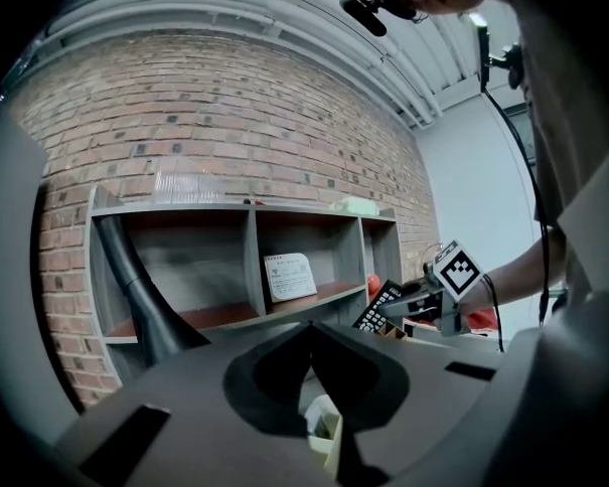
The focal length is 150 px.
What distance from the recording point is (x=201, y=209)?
23.1 centimetres

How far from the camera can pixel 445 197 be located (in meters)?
1.349

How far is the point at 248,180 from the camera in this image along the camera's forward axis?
420 millimetres

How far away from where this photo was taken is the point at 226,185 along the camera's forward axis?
1.273 feet

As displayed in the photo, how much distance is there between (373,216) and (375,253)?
245mm

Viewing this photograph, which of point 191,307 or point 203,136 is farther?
point 203,136

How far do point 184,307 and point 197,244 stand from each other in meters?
0.159

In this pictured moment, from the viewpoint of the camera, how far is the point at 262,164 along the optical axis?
0.447m

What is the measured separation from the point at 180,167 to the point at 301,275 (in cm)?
44.6

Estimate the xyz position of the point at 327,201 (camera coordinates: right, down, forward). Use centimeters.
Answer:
(8.8, -16.1, 56.6)

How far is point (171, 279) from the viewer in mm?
288

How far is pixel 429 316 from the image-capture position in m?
0.201

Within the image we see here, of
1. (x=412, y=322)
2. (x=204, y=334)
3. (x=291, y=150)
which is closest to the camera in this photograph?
(x=204, y=334)

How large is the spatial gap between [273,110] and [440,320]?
31.75 inches

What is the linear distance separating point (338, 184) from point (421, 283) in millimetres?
495

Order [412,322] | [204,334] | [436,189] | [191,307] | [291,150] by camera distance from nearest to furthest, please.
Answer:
[204,334], [191,307], [291,150], [412,322], [436,189]

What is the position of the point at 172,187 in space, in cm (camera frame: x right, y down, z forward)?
(-34.5, -14.8, 31.3)

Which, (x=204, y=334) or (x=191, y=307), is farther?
(x=191, y=307)

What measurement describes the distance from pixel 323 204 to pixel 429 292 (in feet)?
1.447

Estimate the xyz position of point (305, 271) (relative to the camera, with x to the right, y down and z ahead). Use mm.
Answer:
(3, 74, 400)

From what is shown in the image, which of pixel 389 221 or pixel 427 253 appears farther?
pixel 427 253

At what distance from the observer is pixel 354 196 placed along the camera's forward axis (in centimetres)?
65.3

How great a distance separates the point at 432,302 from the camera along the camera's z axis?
195 mm
